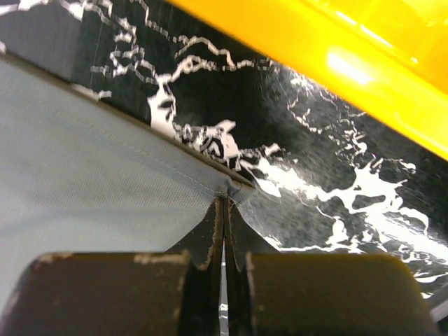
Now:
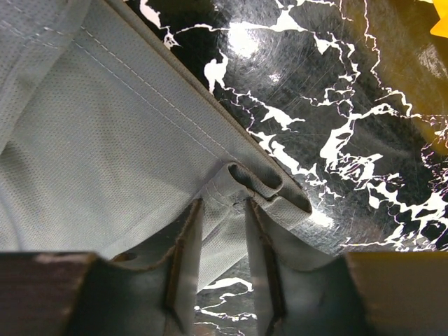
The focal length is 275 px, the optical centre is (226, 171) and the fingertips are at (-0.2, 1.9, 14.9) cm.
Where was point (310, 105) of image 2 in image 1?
[107, 75]
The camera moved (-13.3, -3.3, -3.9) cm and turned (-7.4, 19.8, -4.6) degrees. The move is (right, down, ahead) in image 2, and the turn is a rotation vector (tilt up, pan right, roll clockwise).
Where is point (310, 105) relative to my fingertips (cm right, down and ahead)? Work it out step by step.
In image 1: (107, 75)
Lens distortion: small
Corrected for the turn = (107, 75) rotated by (7.4, -19.8, 4.6) degrees = (-33, -17)
Parallax in x = -33 − 310 = -343 px
Pixels from centre = -33 − 226 = -259 px
Depth = (focal length × move right − pixels from centre × move ahead) / parallax = (275 × (-13.3) − (-259) × (-3.9)) / (-343) = (-3657.5 − 1010.1) / (-343) = -4667.6 / (-343) = 13.6 cm
Right of the camera = (x − centre x) × depth / focal length = (310 − 226) × 13.6 / 275 = 4.2 cm
Down from the camera = (y − centre y) × depth / focal length = (105 − 171) × 13.6 / 275 = -3.3 cm
Offset = (right, down, depth) − fingertips = (4.2, -3.3, 13.6) − (-0.2, 1.9, 14.9) = (4.4, -5.2, -1.3) cm
Would the fingertips close on that exact spot? no
